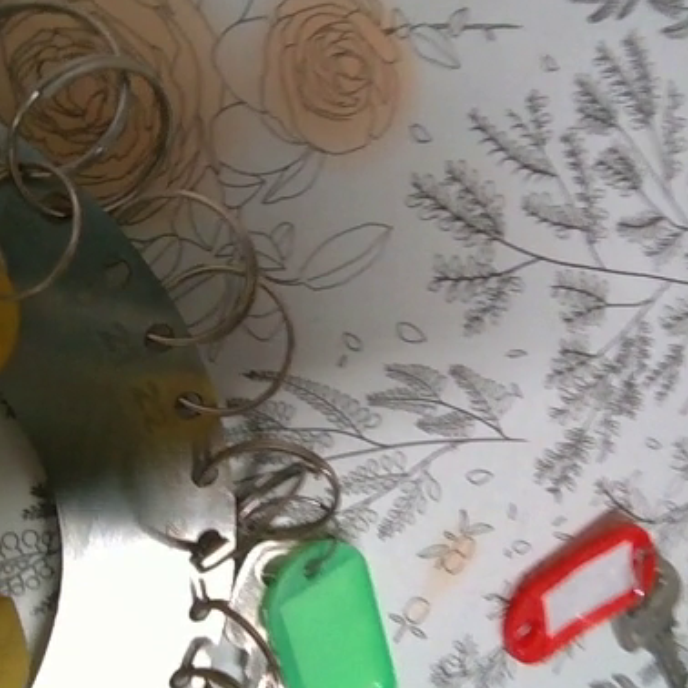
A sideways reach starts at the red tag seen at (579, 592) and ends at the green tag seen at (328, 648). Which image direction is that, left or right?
left
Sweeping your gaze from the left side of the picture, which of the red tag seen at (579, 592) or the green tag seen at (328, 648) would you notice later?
the red tag
